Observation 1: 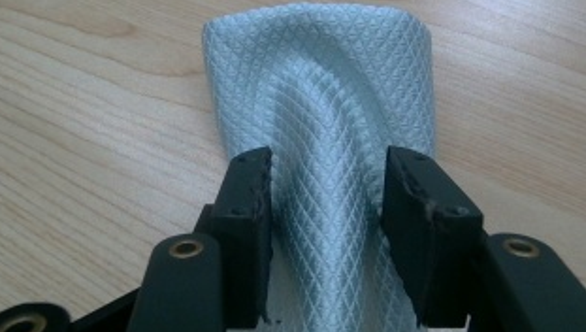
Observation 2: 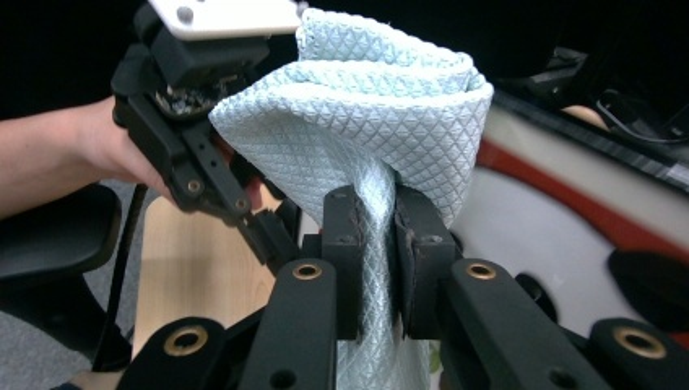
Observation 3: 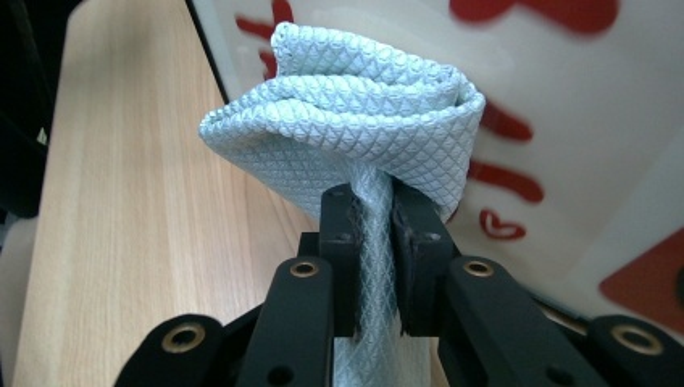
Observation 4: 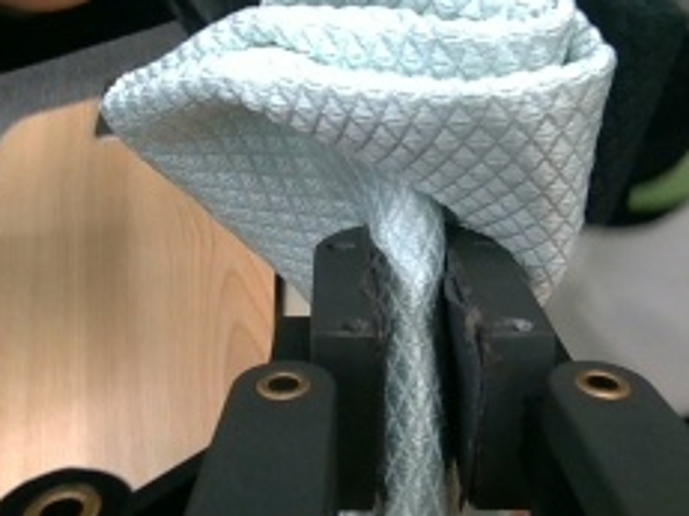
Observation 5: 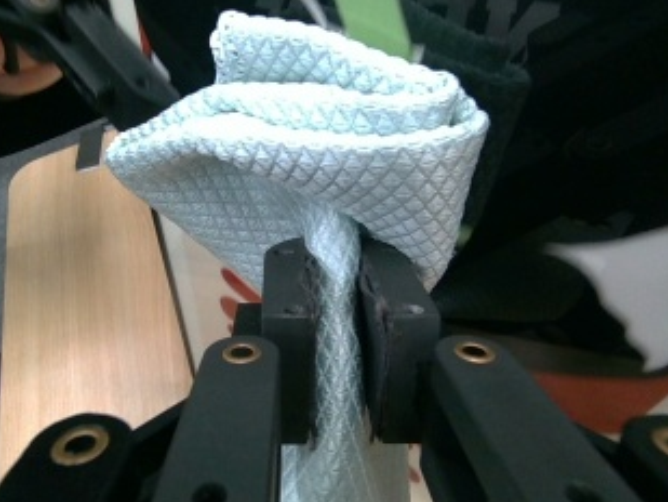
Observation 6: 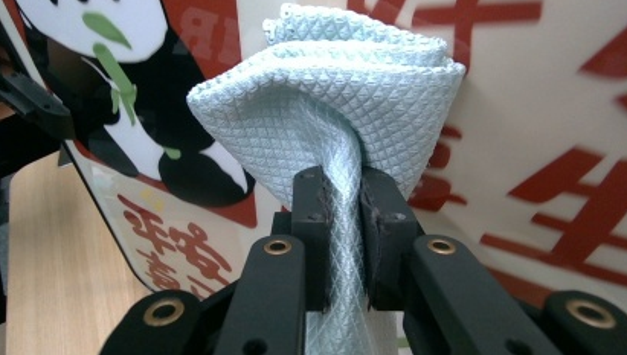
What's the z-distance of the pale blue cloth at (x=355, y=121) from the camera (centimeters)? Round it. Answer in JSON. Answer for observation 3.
{"value_cm": 8}
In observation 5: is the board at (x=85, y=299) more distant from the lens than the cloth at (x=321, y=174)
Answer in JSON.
{"value": true}
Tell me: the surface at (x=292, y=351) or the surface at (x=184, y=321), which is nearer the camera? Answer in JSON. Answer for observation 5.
{"value": "surface at (x=292, y=351)"}
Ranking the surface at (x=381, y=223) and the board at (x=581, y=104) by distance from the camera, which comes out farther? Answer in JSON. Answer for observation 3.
{"value": "surface at (x=381, y=223)"}
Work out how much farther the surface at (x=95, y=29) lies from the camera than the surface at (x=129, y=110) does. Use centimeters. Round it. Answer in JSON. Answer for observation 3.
{"value_cm": 6}
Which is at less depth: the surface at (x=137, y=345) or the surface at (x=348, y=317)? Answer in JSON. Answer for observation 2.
{"value": "surface at (x=348, y=317)"}
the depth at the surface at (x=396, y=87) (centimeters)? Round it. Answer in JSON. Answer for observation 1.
{"value_cm": 10}
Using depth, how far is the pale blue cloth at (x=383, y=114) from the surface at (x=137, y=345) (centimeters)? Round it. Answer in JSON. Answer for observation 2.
{"value_cm": 35}
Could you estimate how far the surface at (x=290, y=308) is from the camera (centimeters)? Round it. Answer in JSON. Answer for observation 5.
{"value_cm": 7}
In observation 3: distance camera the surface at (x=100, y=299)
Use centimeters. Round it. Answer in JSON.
{"value_cm": 15}
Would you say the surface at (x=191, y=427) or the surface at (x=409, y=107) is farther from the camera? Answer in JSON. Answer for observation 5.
{"value": "surface at (x=409, y=107)"}
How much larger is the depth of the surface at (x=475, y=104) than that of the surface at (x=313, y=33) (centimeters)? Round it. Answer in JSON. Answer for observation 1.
{"value_cm": 3}
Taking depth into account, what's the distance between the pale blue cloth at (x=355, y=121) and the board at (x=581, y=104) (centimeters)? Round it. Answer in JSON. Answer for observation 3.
{"value_cm": 4}
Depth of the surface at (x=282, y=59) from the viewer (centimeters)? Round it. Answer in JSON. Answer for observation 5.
{"value_cm": 8}
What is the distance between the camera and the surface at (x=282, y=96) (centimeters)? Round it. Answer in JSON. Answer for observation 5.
{"value_cm": 8}
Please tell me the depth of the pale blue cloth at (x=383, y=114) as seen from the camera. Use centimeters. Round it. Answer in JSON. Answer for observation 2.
{"value_cm": 8}
